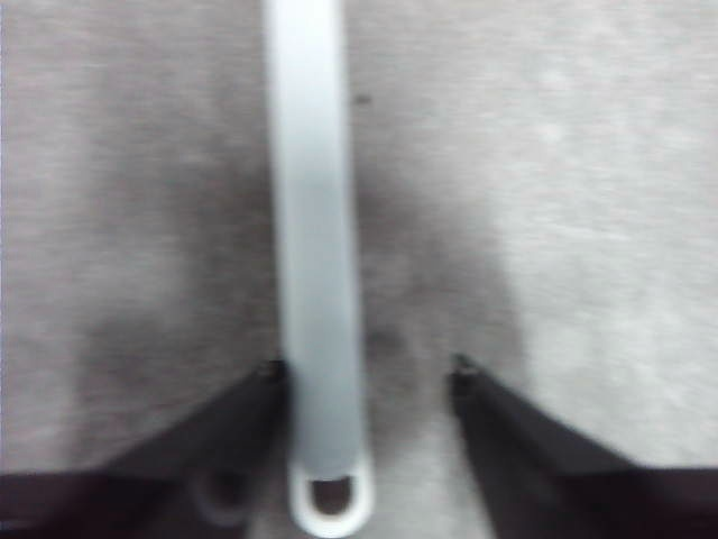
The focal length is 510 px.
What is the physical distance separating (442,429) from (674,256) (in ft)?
0.328

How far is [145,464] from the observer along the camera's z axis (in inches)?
3.18

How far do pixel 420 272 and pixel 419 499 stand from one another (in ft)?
0.201

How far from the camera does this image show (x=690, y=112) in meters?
0.188

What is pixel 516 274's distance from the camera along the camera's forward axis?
156 millimetres

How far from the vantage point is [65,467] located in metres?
0.118

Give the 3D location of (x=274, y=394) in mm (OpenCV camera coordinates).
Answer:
(-21, 28, 116)

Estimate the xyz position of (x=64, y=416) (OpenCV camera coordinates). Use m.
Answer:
(-0.072, 0.034, 0.121)

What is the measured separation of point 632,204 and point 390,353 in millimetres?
99

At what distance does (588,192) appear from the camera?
17.0 centimetres

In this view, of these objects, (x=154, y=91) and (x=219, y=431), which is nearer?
(x=219, y=431)

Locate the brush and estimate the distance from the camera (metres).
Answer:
(315, 282), 0.126 metres

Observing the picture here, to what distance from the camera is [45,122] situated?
137 mm

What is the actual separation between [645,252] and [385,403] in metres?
0.101

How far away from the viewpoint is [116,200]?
5.36 inches

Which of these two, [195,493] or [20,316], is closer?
[195,493]

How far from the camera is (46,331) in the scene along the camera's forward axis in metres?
0.125

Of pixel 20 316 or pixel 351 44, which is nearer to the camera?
pixel 20 316
